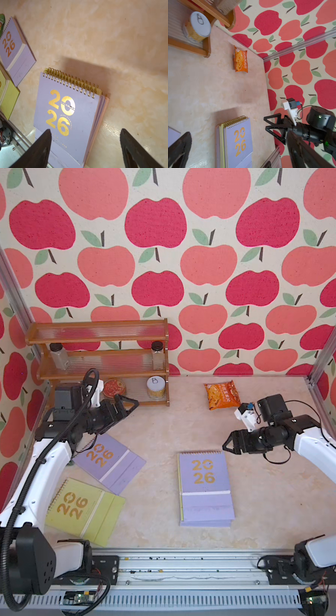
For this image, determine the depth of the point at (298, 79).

814 mm

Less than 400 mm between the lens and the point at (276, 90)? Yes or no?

no

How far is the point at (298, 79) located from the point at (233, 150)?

696 mm

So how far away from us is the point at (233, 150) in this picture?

318 mm

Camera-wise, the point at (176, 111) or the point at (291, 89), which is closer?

the point at (176, 111)

